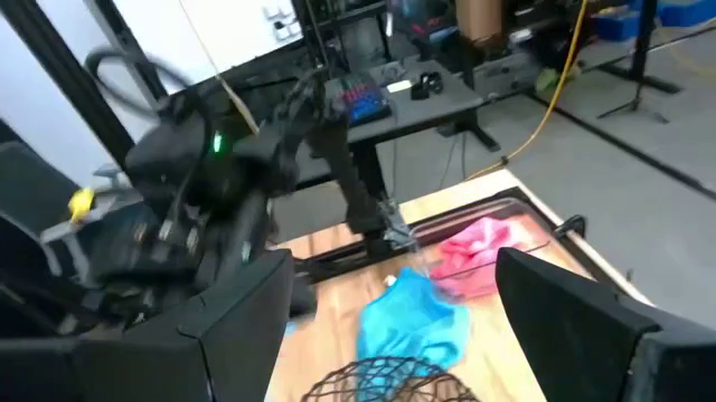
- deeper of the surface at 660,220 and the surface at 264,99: the surface at 264,99
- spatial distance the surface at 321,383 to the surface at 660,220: 2.04 m
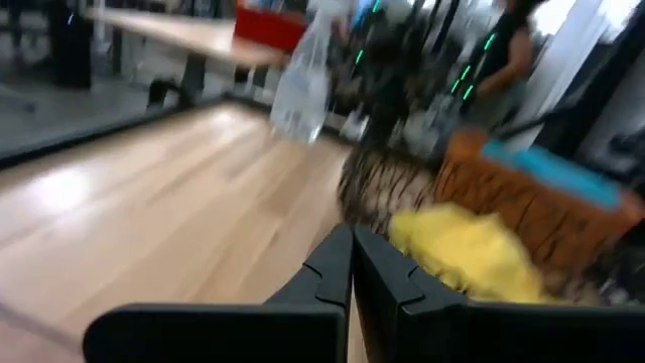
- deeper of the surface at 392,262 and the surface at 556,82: the surface at 556,82
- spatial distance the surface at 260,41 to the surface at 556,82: 3.28 m
